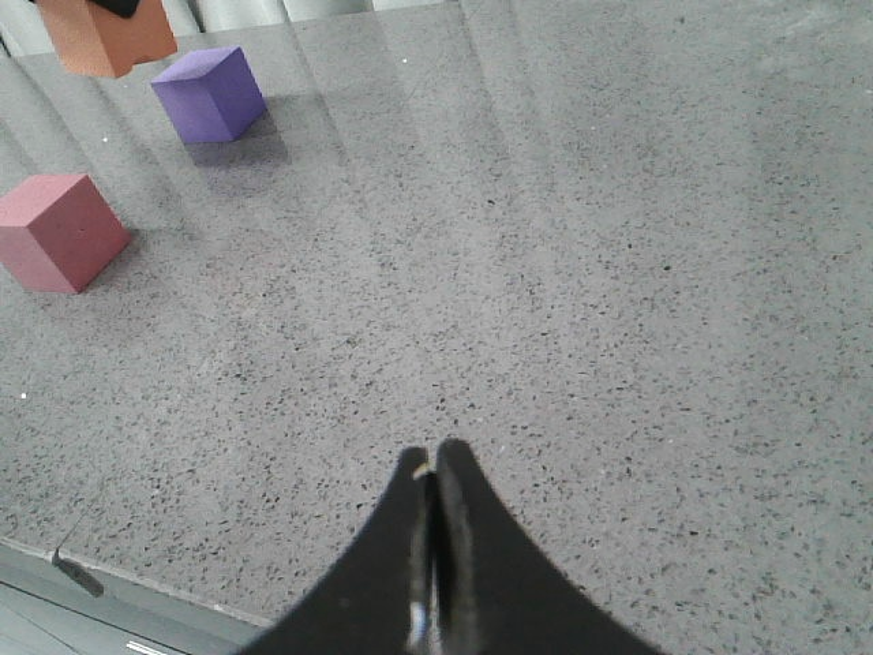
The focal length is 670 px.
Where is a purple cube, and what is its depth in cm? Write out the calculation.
Pixel: (210, 96)
Opposite edges: (190, 54), (232, 139)
Apparent size = sqrt((232 - 190)**2 + (139 - 54)**2) = 95 px
Physical size ~ 8.3 cm
Distance from the camera = focal length * physical size / apparent size = 670 * 8.3 / 95 = 58.5 cm
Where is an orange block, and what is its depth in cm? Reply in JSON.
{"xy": [98, 41], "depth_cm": 46.1}
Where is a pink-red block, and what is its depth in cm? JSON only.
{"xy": [62, 232], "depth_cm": 45.1}
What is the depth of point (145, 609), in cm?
30.1
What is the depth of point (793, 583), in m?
0.223
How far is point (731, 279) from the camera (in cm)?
32.7
